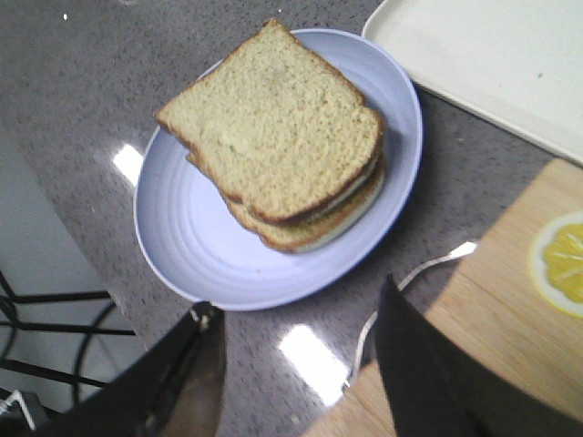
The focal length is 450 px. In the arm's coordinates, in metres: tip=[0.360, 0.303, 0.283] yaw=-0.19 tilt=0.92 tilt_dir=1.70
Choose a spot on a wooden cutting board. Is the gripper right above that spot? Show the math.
Wooden cutting board: pixel (490, 309)
Going straight down, the gripper lands at: (410, 394)
Offset right in the picture ≈ 0.049 m
Offset up in the picture ≈ 0.037 m
Picture right, in the arm's axes = (cos(yaw), sin(yaw)) = (cos(-0.19), sin(-0.19)) = (0.982, -0.189)
Picture up, in the arm's axes = (-sin(yaw), cos(yaw)) = (0.189, 0.982)
Move = offset right × picture right + offset up × picture up = 0.049 × (0.982, -0.189) + 0.037 × (0.189, 0.982) = (0.055, 0.027) m
Target = tip + move = (0.360, 0.303) + (0.055, 0.027) = (0.415, 0.330) m
Distance to move = √(0.055² + 0.027²) = 0.061 m
Lined up (within 0.02 m)? 0.061 ≥ 0.02, so no
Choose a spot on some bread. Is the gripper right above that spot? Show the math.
Bread: pixel (280, 131)
Going straight down, the gripper lands at: (410, 394)
Offset right in the picture ≈ -0.049 m
Offset up in the picture ≈ 0.149 m
Picture right, in the arm's axes = (cos(yaw), sin(yaw)) = (cos(-0.19), sin(-0.19)) = (0.982, -0.189)
Picture up, in the arm's axes = (-sin(yaw), cos(yaw)) = (0.189, 0.982)
Move = offset right × picture right + offset up × picture up = -0.049 × (0.982, -0.189) + 0.149 × (0.189, 0.982) = (-0.020, 0.156) m
Target = tip + move = (0.360, 0.303) + (-0.020, 0.156) = (0.340, 0.459) m
Distance to move = √((-0.020)² + 0.156²) = 0.157 m
Lined up (within 0.02 m)? 0.157 ≥ 0.02, so no
